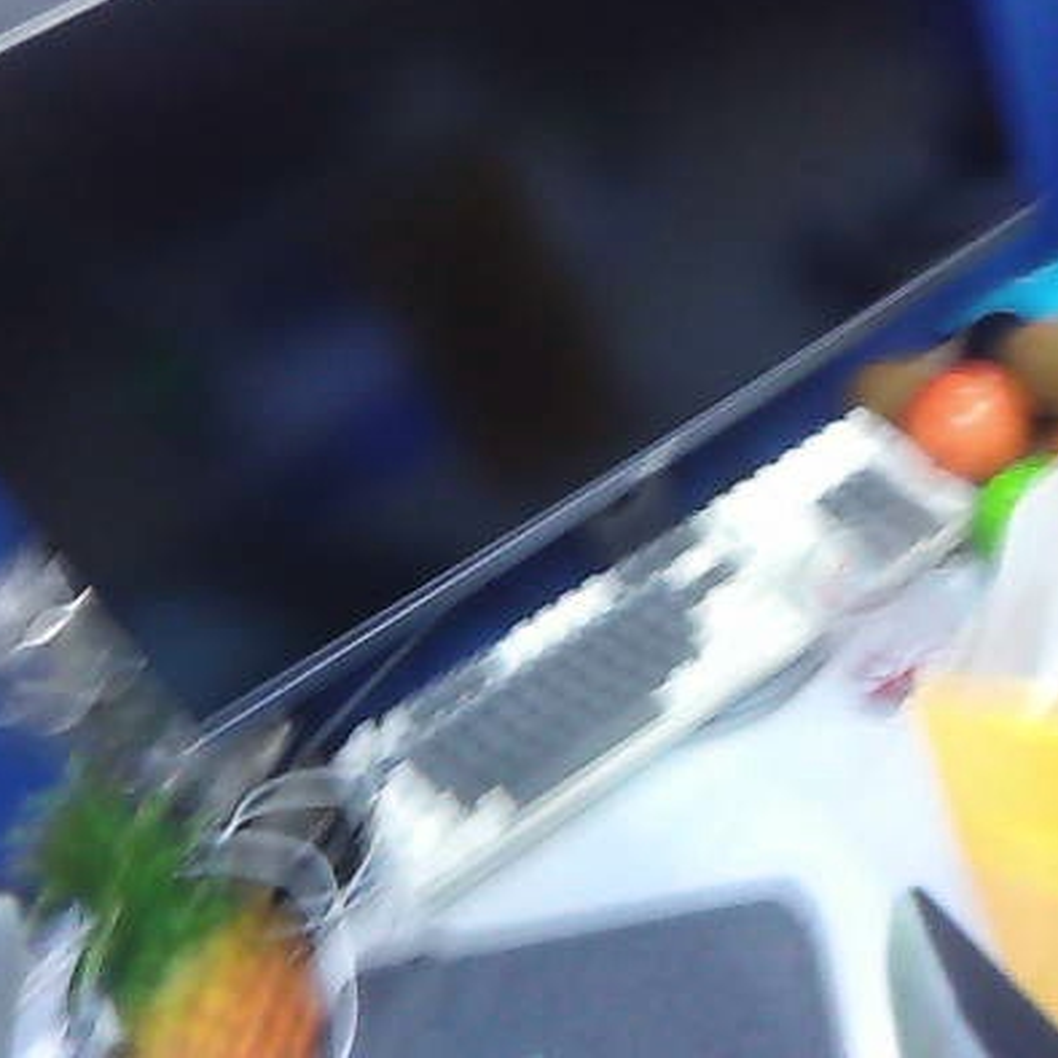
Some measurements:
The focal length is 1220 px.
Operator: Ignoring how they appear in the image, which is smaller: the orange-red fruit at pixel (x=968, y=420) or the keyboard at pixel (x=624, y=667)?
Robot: the orange-red fruit
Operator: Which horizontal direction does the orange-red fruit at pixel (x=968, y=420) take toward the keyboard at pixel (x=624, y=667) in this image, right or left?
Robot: left
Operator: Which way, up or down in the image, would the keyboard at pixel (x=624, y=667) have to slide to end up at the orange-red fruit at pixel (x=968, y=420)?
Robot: up
